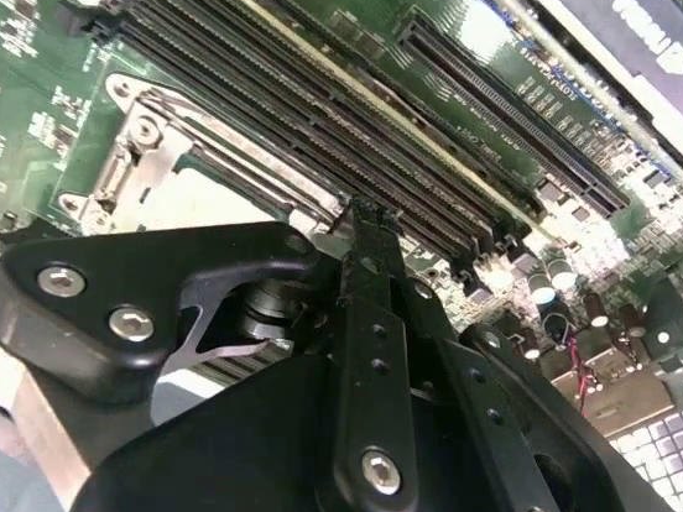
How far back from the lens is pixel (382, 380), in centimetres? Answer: Around 7.9cm.
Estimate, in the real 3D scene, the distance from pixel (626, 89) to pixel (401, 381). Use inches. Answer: Straight line: 2.2in.
